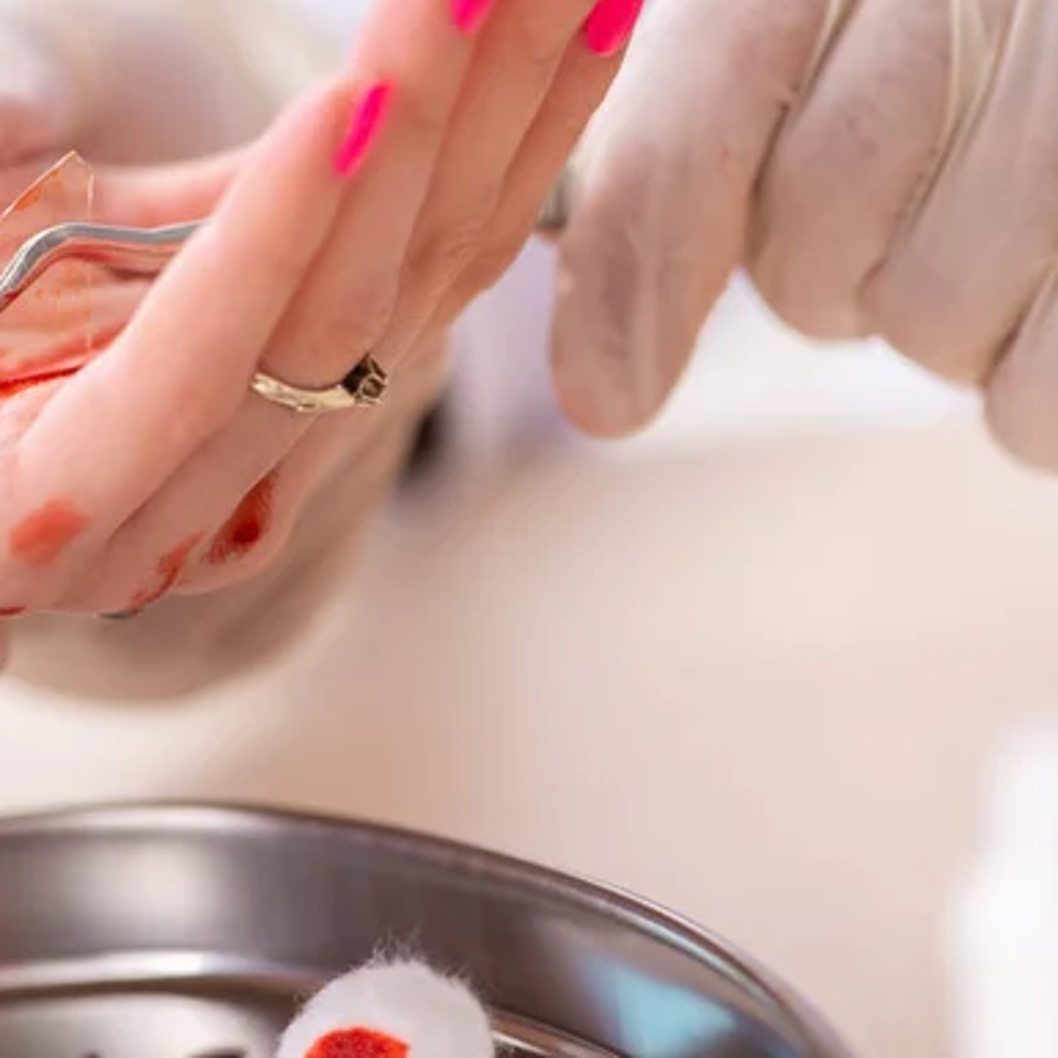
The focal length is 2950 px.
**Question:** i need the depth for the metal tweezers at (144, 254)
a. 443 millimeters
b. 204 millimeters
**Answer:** a. 443 millimeters

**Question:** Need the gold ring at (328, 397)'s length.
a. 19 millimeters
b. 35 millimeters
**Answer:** a. 19 millimeters

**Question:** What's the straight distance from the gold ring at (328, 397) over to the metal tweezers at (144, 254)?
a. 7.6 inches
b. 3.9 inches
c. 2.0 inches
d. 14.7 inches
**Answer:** c. 2.0 inches

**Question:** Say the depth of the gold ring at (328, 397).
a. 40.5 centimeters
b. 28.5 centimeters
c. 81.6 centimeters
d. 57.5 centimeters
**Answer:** a. 40.5 centimeters

